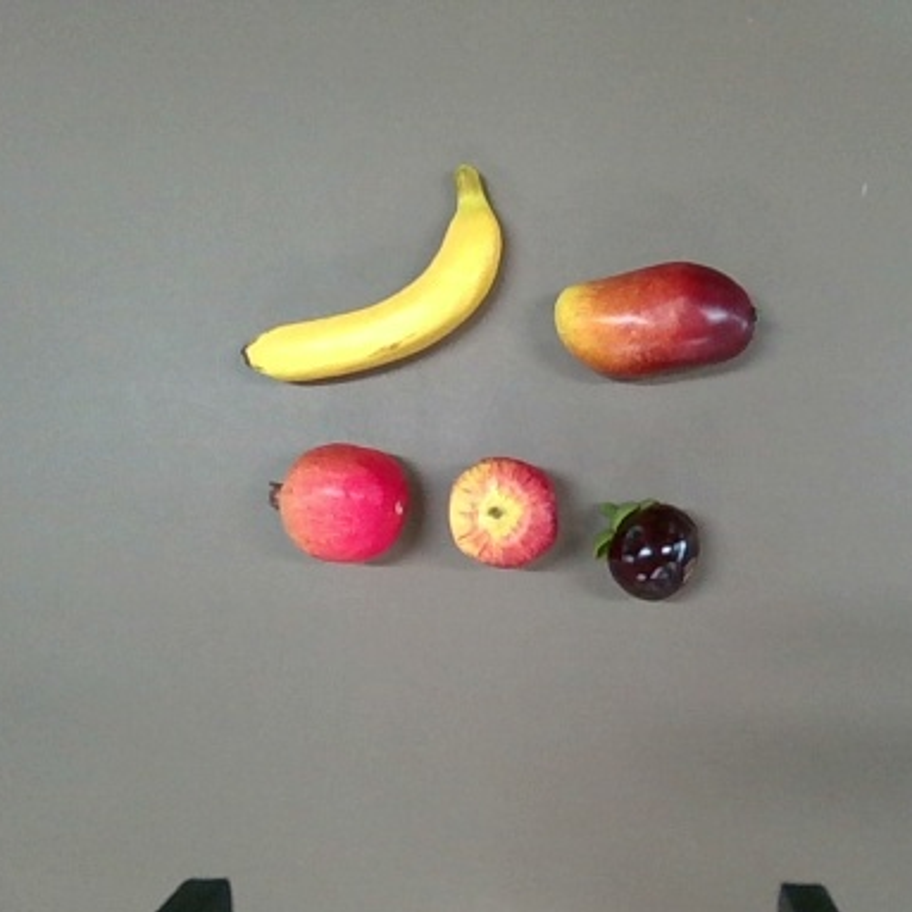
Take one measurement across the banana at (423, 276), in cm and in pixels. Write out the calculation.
Actual size: about 16.6 cm
Endpoints: (297, 383), (496, 216)
Size in pixels = sqrt((496 - 297)^2 + (383 - 216)^2) = 260 px
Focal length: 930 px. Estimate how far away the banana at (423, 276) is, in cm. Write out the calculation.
Distance from the camera = focal length * actual size / size in pixels = 930 * 16.6 / 260 = 59.4 cm
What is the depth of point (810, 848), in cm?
63.3
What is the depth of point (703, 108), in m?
0.588
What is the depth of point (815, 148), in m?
0.586
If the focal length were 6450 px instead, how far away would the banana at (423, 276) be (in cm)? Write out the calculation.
Distance from the camera = focal length * actual size / size in pixels = 6450 * 16.6 / 260 = 411.8 cm
